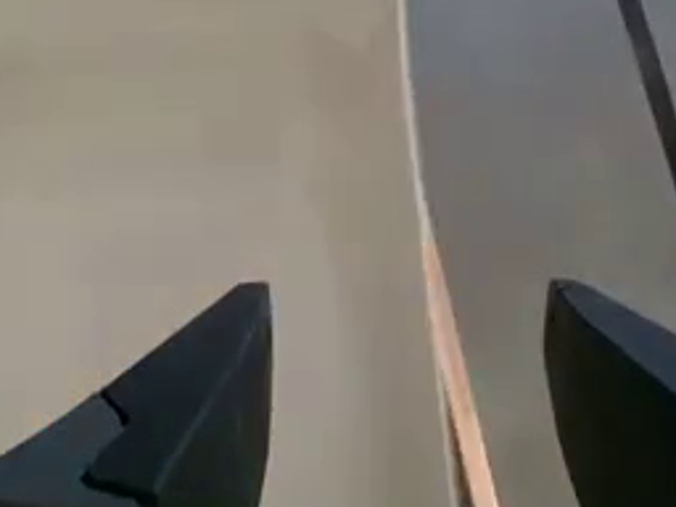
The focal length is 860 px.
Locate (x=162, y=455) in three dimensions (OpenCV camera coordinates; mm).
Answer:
(-13, 15, 65)

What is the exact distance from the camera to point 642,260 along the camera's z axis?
1.697 metres

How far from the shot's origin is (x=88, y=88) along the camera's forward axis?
216mm

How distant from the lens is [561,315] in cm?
10.1

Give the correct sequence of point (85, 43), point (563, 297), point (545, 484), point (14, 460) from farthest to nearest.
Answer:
point (545, 484) → point (85, 43) → point (563, 297) → point (14, 460)

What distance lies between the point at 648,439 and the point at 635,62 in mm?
1903

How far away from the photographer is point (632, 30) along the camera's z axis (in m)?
1.854

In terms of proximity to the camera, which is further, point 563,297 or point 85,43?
point 85,43

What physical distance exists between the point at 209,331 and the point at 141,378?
0.51 inches

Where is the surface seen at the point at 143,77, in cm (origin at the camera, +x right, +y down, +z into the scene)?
(-4.9, -4.4, 21.3)

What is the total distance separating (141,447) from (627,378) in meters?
0.046

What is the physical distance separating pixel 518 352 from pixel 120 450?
146.8 centimetres

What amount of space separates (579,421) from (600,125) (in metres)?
1.732

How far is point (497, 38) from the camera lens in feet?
5.390

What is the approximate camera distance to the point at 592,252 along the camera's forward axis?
5.372ft

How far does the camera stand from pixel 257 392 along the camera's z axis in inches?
3.57

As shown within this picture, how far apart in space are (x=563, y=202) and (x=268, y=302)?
158.9cm

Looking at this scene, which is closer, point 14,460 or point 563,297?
point 14,460

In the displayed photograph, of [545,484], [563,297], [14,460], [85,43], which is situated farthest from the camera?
[545,484]

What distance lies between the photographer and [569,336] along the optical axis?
98 millimetres

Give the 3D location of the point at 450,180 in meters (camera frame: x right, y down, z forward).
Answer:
(0.197, -0.129, 1.501)

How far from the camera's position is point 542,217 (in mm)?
1591
